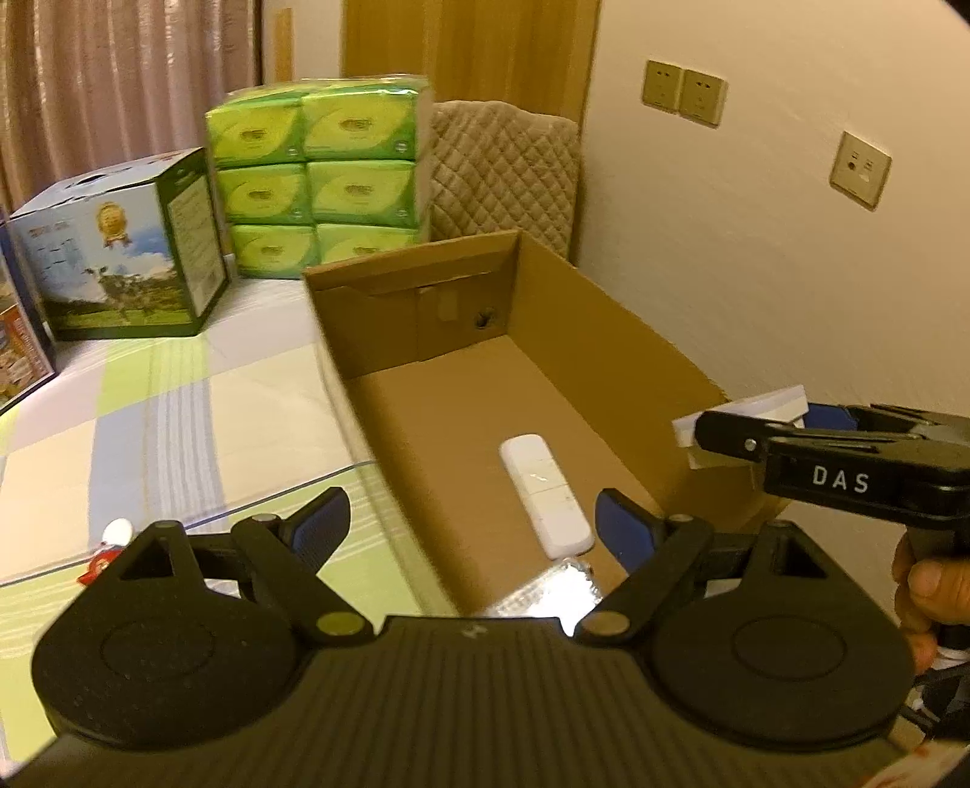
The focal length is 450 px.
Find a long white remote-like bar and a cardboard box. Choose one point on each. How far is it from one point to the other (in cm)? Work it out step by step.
Long white remote-like bar: at (564, 531), depth ≈ 31.4 cm
Cardboard box: at (459, 346), depth ≈ 47.5 cm
Difference in the image plane ≈ 16.8 cm
Depth difference = 47.5 - 31.4 = 16.1 cm
Straight-line distance = √(difference in the image plane² + depth difference²) = √(16.8² + 16.1²) = 23.3 cm
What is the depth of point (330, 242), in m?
0.521
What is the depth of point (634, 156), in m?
0.748
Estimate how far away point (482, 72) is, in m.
0.634
